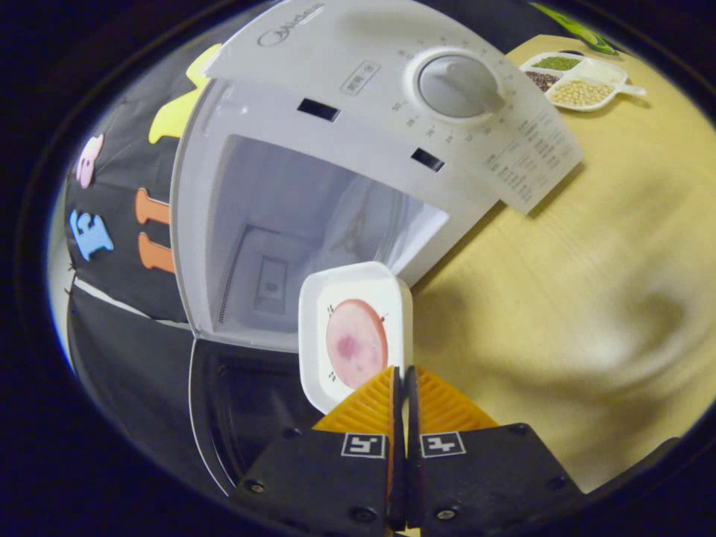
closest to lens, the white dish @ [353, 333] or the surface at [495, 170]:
The surface at [495, 170]
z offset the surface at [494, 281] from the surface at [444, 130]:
9 centimetres
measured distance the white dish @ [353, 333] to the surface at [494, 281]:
13 centimetres
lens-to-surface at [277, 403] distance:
27 centimetres
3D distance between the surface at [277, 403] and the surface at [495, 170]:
37 centimetres
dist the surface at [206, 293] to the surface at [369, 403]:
21 centimetres
